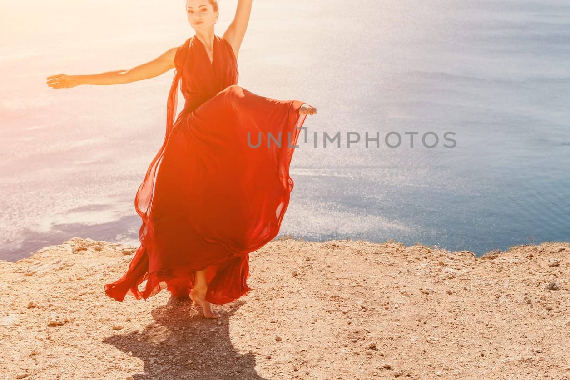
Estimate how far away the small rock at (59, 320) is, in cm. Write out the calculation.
Edge pixels: (48, 321), (69, 321)
True span ≈ 19.8 cm
Span in pixels = 69 - 48 = 21 px
Focal length ≈ 620 px
Distance from the camera = focal length × true span / span in pixels = 620 × 19.8 / 21 = 584.6 cm
